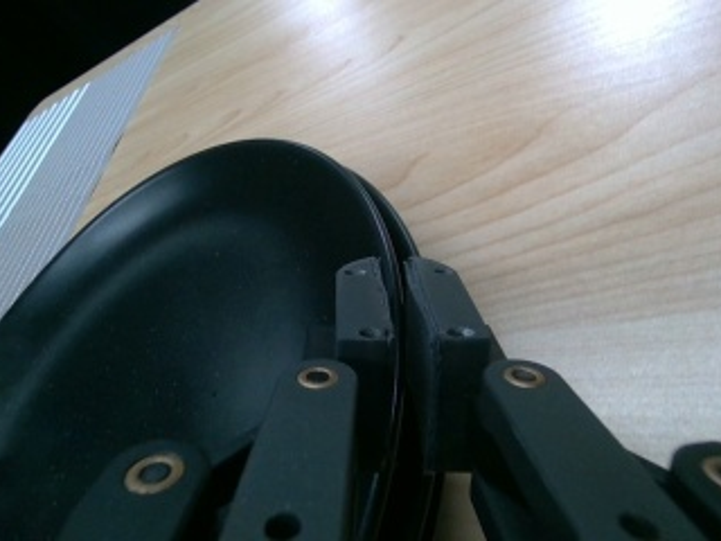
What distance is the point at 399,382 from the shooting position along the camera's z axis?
86 millimetres

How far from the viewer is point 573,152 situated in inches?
6.59

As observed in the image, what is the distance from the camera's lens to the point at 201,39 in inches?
17.21

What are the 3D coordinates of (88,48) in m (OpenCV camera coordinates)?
(-0.756, -0.618, 1.342)

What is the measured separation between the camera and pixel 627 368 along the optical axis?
0.412 ft

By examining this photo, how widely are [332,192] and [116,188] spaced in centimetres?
26.7

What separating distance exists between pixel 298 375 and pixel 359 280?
0.096 ft

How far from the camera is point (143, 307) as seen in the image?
21.2cm

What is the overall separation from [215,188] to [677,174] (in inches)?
6.48

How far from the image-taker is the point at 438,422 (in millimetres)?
77

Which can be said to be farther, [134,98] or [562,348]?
[134,98]

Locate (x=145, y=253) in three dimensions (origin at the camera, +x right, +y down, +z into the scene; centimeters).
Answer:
(-9.8, -0.8, 22.0)

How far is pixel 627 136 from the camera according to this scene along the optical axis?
160 millimetres

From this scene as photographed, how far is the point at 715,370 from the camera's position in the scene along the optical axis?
116mm

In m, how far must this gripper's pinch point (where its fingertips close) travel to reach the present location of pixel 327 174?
0.063

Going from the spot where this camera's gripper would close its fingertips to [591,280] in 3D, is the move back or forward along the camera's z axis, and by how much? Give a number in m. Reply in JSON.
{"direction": "forward", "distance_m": 0.029}

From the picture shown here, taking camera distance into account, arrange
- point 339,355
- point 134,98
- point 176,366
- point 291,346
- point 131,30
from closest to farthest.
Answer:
1. point 339,355
2. point 291,346
3. point 176,366
4. point 134,98
5. point 131,30

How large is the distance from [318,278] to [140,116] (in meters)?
0.336

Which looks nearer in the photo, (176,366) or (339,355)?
(339,355)

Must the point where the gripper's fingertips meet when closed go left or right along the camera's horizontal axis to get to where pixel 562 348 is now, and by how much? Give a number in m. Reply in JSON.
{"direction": "right", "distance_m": 0.049}

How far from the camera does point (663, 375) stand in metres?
0.121

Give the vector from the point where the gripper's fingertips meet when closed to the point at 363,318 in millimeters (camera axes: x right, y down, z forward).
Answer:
(-7, 2, -30)

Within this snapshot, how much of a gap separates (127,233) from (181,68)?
262 millimetres

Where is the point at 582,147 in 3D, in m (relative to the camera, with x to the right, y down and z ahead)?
(0.075, -0.042, 0.167)

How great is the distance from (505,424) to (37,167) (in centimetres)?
57.7

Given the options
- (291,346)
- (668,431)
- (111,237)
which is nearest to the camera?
(668,431)

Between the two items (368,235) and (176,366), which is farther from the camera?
(176,366)
